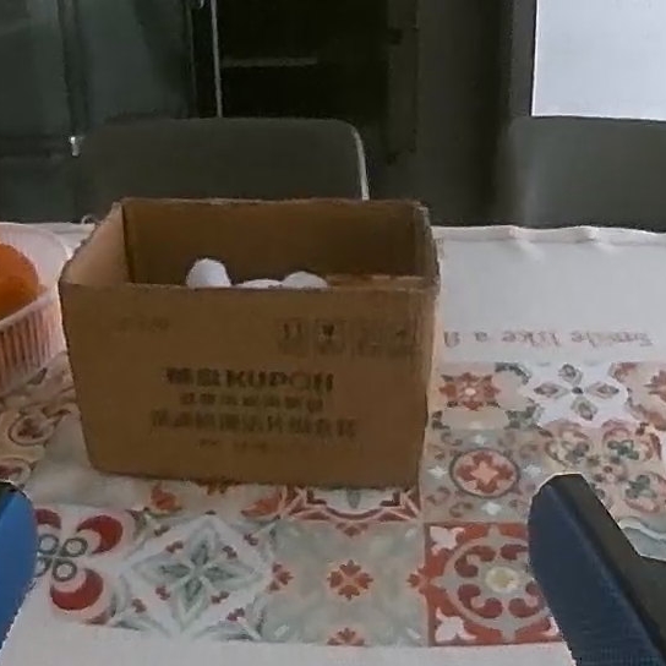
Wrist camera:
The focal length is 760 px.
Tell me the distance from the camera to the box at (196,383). 46.6 cm
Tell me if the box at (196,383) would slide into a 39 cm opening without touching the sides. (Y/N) Y
